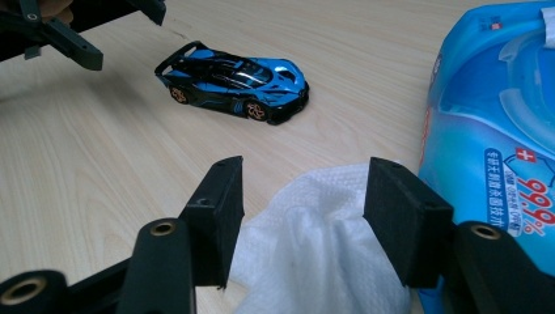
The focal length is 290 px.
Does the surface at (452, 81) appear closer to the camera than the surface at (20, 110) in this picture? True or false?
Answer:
True
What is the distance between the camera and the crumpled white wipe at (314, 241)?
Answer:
Approximately 16.4 cm
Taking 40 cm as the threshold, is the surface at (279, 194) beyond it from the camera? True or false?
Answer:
False
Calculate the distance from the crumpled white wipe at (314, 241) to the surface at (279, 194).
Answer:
Approximately 4.4 cm
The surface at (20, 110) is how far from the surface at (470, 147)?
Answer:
Approximately 43.4 cm
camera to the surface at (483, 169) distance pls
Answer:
Approximately 11.8 cm
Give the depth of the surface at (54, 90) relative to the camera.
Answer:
Approximately 34.8 cm
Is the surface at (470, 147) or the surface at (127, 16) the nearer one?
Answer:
The surface at (470, 147)
